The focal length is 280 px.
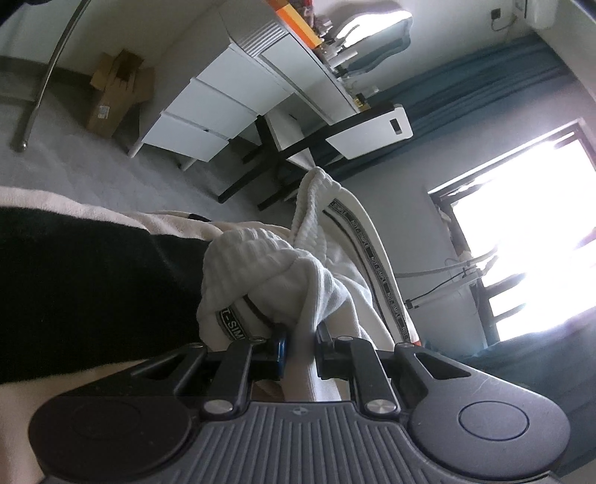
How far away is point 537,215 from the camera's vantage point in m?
1.338

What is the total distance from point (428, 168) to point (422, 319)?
967 mm

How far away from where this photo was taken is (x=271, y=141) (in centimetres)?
114.5

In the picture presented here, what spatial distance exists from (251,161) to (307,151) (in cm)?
41.3

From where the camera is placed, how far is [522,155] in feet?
4.471

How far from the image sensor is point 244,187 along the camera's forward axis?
58.48 inches

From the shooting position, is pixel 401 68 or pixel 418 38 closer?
pixel 418 38

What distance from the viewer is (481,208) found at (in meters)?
1.548

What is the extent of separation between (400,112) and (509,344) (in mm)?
1398

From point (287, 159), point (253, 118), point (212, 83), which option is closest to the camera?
point (212, 83)

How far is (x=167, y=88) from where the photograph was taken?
0.761m

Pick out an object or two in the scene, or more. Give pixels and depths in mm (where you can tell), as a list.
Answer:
- white ribbed garment [261,261]
- bright window [529,238]
- cardboard box [116,93]: 684 mm

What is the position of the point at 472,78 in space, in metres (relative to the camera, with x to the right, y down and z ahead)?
(1.139, -1.182, 1.306)

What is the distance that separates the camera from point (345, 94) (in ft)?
3.356

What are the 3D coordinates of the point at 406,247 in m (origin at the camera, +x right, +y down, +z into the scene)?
(0.656, -0.056, 1.660)

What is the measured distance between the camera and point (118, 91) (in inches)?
27.06

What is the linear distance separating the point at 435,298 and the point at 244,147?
1.487 metres

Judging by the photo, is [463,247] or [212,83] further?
[463,247]
